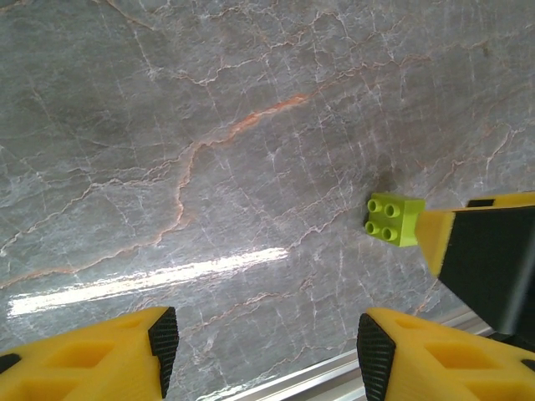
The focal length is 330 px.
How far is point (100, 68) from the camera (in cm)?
15.0
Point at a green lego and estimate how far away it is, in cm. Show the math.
Location: (390, 223)
Endpoints: (389, 242), (397, 195)
Apparent size = sqrt((397 - 389)^2 + (242 - 195)^2) = 48 px
Physical size ≈ 3.2 cm
Distance = focal length * physical size / apparent size = 330 * 3.2 / 48 = 22.0 cm
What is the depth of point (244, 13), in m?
0.17
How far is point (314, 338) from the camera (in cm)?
24.0
